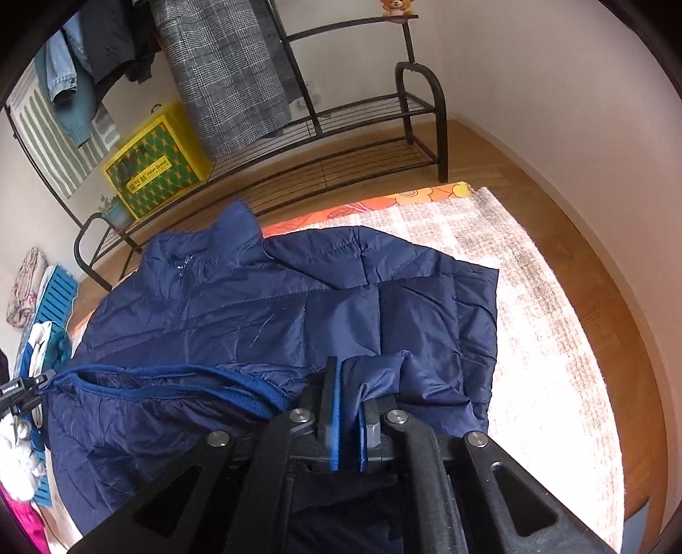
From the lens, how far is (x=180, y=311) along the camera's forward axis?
23.5 cm

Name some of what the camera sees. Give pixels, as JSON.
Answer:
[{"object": "clothes rack", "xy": [362, 115]}]

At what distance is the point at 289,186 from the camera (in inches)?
35.93

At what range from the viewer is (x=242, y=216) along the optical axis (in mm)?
266

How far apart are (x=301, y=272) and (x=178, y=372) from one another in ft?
0.446

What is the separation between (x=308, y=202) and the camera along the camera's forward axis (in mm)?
845

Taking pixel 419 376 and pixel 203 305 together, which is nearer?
pixel 419 376

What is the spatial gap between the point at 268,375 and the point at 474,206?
0.891 ft

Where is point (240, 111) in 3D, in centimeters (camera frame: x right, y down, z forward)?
(-25.7, -46.9, 51.8)

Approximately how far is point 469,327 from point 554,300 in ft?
0.350

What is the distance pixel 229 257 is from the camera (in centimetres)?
24.8

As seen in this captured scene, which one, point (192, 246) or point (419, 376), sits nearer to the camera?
point (419, 376)

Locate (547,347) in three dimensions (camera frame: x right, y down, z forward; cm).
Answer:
(16.9, 4.5, 16.0)

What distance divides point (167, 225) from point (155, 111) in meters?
0.599

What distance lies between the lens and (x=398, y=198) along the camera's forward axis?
295 millimetres

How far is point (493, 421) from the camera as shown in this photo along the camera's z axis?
145 millimetres

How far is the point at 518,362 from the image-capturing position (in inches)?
6.42

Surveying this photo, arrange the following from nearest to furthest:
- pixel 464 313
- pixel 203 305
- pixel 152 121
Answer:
pixel 464 313 → pixel 203 305 → pixel 152 121
